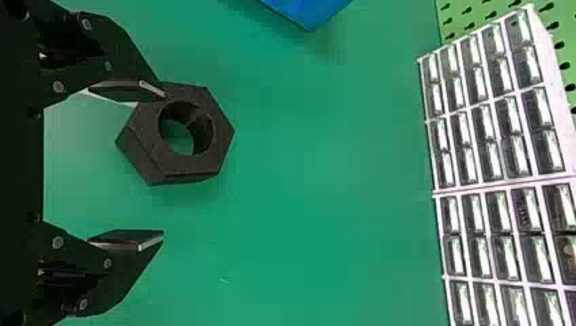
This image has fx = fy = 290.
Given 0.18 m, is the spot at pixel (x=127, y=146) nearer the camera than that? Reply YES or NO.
NO.
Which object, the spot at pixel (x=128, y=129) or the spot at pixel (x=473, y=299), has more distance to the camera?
Of the two, the spot at pixel (x=128, y=129) and the spot at pixel (x=473, y=299), the farther is the spot at pixel (x=473, y=299).
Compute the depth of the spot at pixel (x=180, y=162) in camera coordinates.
The camera's distance to the spot at pixel (x=180, y=162) comes out to 0.246 m.
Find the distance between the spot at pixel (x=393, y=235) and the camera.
Along the camera's viewing axis, the spot at pixel (x=393, y=235) is 0.505 m out.
